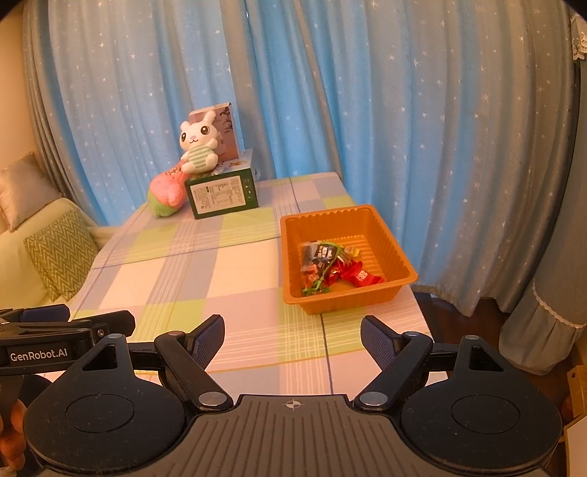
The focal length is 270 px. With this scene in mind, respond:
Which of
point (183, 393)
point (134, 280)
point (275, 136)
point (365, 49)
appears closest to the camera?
point (183, 393)

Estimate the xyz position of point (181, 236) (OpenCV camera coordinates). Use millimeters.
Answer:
(-312, -48, 729)

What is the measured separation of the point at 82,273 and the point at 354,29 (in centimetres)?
165.6

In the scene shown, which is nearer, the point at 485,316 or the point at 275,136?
the point at 275,136

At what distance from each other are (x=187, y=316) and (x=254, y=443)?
0.489 meters

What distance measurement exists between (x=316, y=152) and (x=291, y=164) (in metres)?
0.119

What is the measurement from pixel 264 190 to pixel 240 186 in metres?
0.161

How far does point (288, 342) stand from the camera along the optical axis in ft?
1.372

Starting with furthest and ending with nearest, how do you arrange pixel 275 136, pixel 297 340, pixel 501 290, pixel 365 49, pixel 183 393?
pixel 501 290, pixel 275 136, pixel 365 49, pixel 297 340, pixel 183 393

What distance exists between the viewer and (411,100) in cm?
78.5

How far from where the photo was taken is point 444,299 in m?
1.291

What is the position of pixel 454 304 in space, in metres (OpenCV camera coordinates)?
(0.858, 0.269, 1.264)

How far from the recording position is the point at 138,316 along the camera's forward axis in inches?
19.50

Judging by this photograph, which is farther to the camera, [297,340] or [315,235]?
[315,235]

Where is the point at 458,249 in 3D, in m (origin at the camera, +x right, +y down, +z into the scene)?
(0.769, -0.020, 1.114)

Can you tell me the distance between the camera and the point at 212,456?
39mm

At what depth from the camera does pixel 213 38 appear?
0.762 m

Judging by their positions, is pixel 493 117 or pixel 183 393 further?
pixel 493 117

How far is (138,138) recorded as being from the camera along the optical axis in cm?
104.7

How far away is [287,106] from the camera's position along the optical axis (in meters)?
0.931

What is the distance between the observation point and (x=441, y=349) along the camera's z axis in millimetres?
82

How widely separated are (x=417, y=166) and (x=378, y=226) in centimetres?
56.5

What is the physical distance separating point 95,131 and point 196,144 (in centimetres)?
91.1
